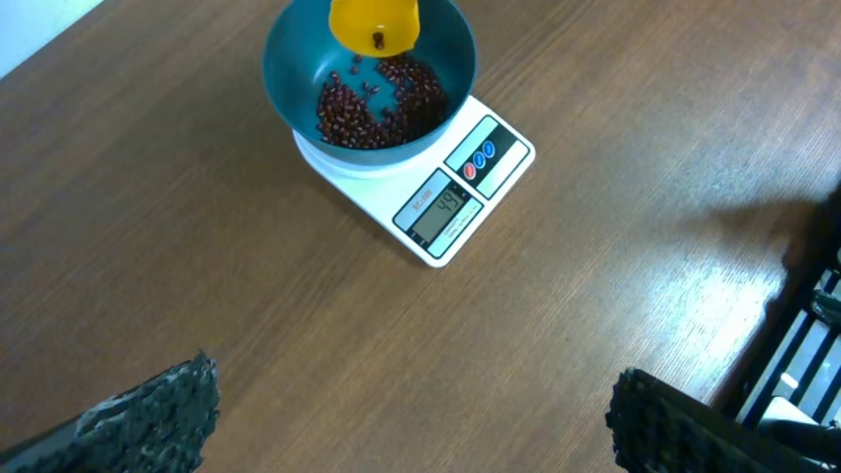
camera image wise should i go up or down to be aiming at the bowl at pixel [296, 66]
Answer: Up.
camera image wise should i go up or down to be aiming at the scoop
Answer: Up.
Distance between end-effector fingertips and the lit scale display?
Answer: 0.301 m.
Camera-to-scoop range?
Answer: 0.306 m.
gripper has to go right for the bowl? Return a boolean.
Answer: False
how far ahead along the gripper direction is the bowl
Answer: 0.329 m.
